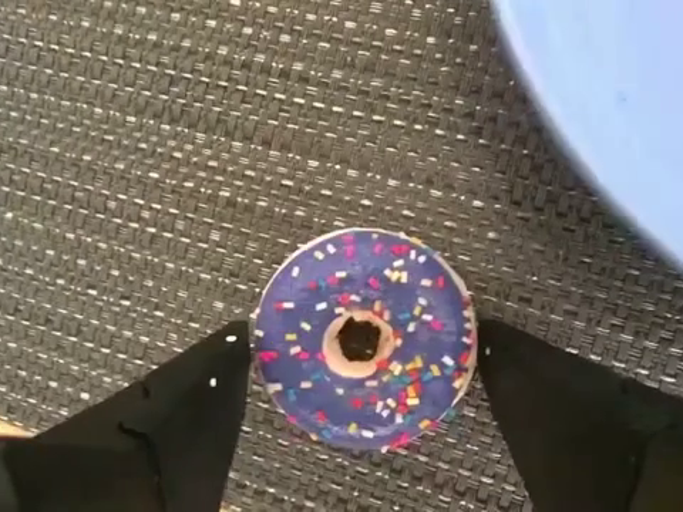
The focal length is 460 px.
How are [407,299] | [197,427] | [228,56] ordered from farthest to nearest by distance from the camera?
1. [228,56]
2. [407,299]
3. [197,427]

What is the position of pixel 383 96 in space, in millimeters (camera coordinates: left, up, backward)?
(-10, 39, -112)

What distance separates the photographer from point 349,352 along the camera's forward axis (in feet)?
0.325

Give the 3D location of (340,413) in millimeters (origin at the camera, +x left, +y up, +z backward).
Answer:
(0, -32, -96)

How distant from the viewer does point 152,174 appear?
120 mm

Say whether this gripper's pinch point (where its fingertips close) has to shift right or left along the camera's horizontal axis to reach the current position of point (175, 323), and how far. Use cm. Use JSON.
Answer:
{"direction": "left", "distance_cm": 4.8}

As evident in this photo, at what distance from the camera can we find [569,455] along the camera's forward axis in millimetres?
75

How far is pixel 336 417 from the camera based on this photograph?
0.313ft

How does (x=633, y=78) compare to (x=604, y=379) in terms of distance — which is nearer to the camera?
(x=604, y=379)

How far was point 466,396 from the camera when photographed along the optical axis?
4.34 inches

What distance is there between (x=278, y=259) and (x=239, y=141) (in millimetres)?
32

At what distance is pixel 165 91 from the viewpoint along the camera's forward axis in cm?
11.9

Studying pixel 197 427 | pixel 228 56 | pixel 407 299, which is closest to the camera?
pixel 197 427

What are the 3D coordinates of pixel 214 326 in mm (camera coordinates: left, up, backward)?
(33, -18, -118)

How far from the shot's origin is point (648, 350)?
106mm

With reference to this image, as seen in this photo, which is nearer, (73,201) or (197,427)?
(197,427)

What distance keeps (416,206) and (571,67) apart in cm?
4.2

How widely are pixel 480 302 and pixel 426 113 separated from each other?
4.7cm

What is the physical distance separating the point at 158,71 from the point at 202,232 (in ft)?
0.144

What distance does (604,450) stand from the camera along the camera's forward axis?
0.222 ft

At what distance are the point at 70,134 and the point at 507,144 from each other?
0.372 feet

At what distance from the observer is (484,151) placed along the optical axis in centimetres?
11.0

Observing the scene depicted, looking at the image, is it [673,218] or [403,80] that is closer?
[673,218]

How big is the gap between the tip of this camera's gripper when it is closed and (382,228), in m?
0.026

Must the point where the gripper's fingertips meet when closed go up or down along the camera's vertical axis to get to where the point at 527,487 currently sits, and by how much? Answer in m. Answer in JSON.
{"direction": "down", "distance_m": 0.024}

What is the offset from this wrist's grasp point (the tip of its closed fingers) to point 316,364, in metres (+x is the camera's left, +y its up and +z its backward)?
(0.010, -0.004, 0.012)

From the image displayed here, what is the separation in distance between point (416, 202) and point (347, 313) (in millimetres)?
33
